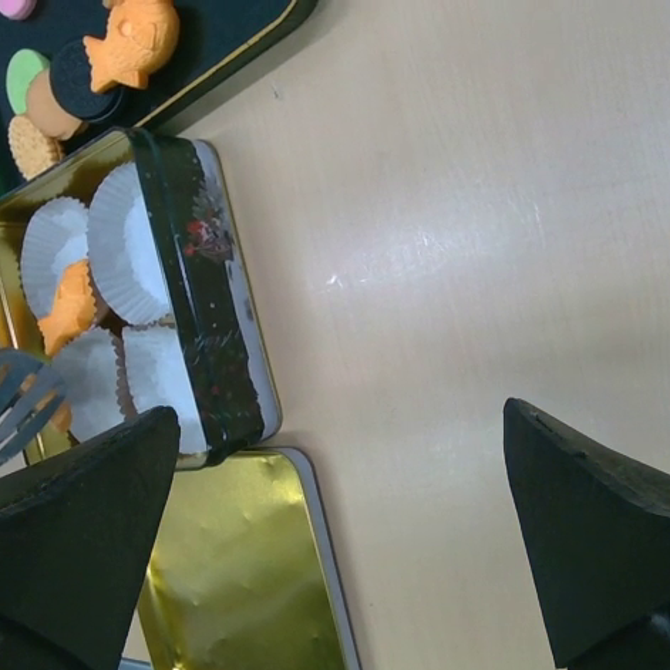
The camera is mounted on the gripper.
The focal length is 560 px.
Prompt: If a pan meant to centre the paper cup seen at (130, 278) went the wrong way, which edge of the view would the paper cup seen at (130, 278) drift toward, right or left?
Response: left

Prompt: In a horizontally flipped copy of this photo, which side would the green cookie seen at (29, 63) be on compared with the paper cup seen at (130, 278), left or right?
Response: right

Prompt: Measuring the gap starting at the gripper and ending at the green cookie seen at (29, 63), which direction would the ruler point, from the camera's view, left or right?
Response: left

